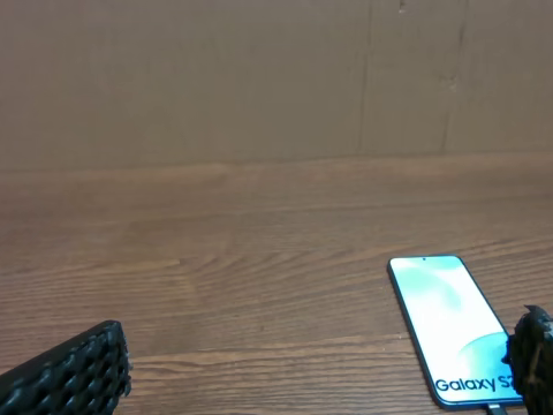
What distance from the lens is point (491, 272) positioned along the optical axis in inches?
14.03

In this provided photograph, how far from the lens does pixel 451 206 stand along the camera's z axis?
18.53 inches

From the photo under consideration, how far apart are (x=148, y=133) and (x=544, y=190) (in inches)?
23.38

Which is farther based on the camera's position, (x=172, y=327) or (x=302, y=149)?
(x=302, y=149)

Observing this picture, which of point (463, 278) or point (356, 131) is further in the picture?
point (356, 131)

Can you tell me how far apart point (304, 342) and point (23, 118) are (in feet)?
1.78

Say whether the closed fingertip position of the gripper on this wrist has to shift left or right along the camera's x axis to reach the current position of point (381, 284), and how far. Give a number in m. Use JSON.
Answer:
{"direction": "right", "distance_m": 0.094}

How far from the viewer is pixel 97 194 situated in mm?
543

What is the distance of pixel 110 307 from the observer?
34.9cm

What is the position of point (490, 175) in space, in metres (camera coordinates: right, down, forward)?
(0.326, -0.048, 0.543)

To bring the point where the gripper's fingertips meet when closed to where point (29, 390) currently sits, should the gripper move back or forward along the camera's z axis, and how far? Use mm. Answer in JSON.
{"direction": "back", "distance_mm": 29}

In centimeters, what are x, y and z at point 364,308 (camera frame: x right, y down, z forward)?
(7.9, 9.0, 32.8)

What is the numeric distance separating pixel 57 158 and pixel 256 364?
504 mm

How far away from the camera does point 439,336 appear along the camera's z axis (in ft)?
0.94

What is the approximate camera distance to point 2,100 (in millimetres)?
573

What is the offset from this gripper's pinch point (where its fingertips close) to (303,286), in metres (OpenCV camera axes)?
(0.019, 0.041, 0.262)

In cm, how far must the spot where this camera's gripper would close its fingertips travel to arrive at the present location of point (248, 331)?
23.2

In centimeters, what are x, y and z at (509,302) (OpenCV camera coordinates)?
(21.2, 8.7, 32.1)

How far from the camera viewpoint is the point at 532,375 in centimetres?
8.1

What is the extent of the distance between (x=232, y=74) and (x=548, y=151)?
555 mm

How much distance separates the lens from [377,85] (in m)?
0.57

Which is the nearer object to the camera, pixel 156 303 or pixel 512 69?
pixel 156 303

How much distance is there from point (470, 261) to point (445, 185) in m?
0.18

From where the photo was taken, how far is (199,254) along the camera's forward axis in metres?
0.41

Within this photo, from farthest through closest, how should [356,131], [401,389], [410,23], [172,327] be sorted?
[356,131]
[410,23]
[172,327]
[401,389]

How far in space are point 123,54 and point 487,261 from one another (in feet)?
1.78

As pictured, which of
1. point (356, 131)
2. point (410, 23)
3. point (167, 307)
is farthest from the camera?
point (356, 131)
